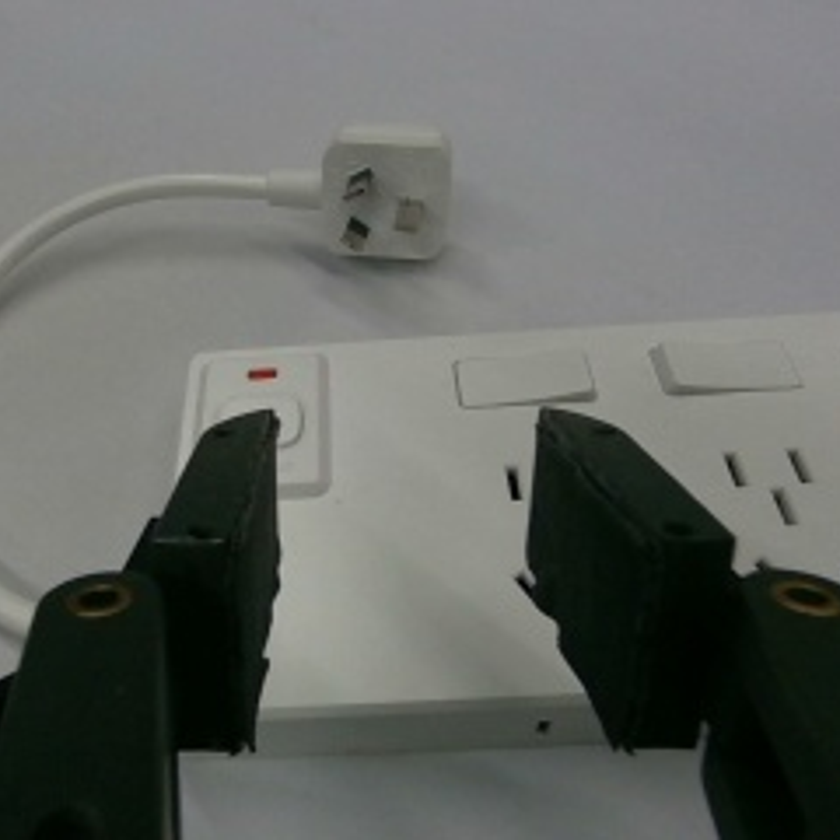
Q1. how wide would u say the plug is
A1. Width-wise, the plug comes in at 1.4 in.

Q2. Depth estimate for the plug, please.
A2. Seen from the camera, the plug lies at a depth of 8.3 in.

